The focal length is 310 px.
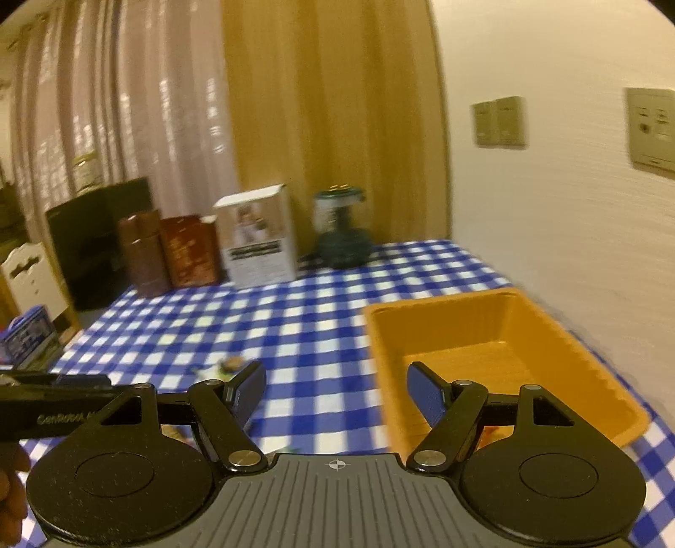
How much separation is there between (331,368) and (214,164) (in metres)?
1.398

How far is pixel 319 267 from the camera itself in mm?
683

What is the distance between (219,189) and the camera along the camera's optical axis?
146.7cm

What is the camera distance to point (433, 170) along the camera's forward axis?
2.304ft

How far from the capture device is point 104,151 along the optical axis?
1230 mm

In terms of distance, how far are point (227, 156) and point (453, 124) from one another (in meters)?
1.136

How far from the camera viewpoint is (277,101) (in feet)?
1.986

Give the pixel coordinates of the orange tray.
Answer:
[591, 371]

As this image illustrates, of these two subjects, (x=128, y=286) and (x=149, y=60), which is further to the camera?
(x=149, y=60)

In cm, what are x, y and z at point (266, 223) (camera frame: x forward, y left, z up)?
(58.2, 13.1, 12.9)

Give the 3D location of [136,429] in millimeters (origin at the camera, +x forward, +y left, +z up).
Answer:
(59, 47, -33)

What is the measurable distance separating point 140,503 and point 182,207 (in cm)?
167.9

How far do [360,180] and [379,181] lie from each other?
44mm

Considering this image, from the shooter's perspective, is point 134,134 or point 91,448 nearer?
point 91,448

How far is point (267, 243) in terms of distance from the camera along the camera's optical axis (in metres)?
0.599

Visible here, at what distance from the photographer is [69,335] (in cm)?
127.2

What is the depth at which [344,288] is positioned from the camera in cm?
58.1

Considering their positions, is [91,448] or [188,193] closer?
[91,448]
